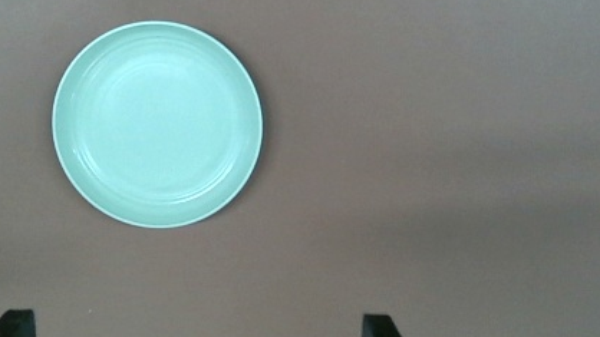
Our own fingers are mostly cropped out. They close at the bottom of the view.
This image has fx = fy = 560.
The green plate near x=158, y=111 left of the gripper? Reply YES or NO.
YES

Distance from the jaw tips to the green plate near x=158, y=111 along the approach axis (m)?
0.385 meters

